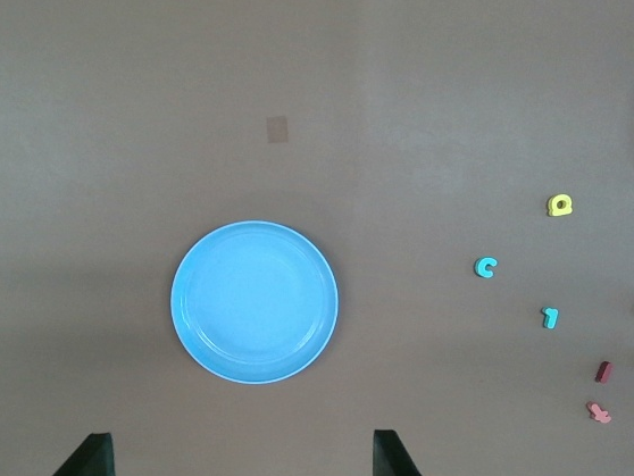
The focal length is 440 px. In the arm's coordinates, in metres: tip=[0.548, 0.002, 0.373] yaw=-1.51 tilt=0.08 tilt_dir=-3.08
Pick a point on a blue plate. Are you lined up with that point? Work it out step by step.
Blue plate: at (253, 287)
Going straight down, the gripper lands at: (265, 273)
Gap right in the image ≈ -0.014 m
Gap up in the image ≈ -0.017 m
Image right, in the arm's axes = (cos(yaw), sin(yaw)) = (cos(-1.51), sin(-1.51)) = (0.061, -0.998)
Image up, in the arm's axes = (-sin(yaw), cos(yaw)) = (0.998, 0.061)
Move = gap right * image right + gap up * image up = -0.014 * (0.061, -0.998) + (-0.017) * (0.998, 0.061) = (-0.018, 0.013) m
Goal = tip + move = (0.548, 0.002) + (-0.018, 0.013) = (0.530, 0.015) m
Length of the move = sqrt((-0.018)^2 + 0.013^2) = 0.022 m
Lined up (within 0.02 m)? 0.022 >= 0.02, so no
